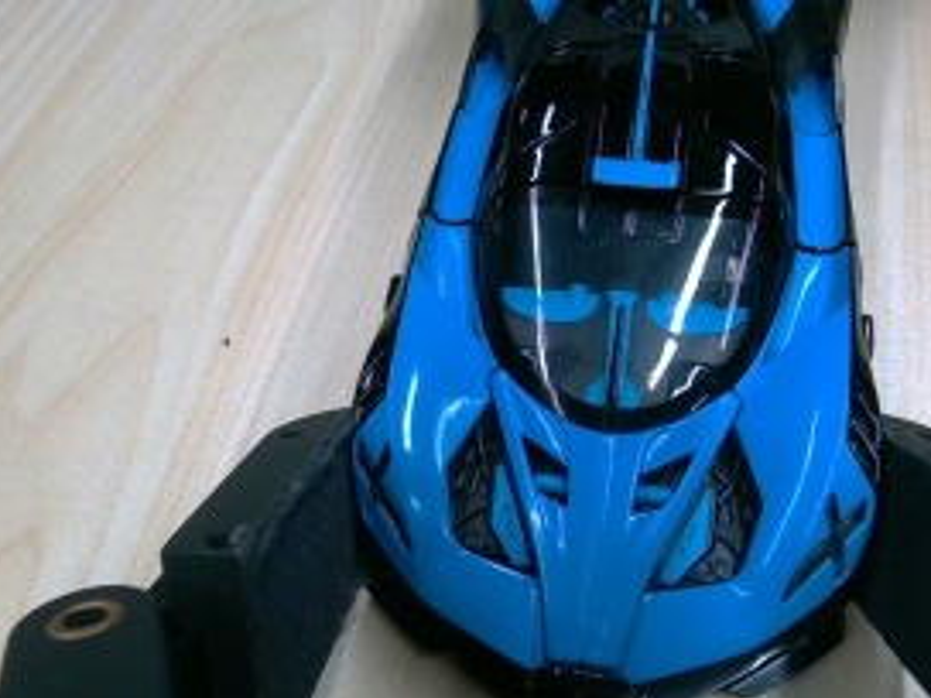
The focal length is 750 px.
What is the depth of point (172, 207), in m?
0.15
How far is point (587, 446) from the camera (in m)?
0.08
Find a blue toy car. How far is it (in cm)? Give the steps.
Location: (617, 436)
Edge pixels: (367, 360), (867, 360)
Size in the image = 867 - 367 = 500 px
True size ≈ 5.9 cm
Depth = focal length * true size / size in the image = 750 * 5.9 / 500 = 8.8 cm
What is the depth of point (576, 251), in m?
0.09
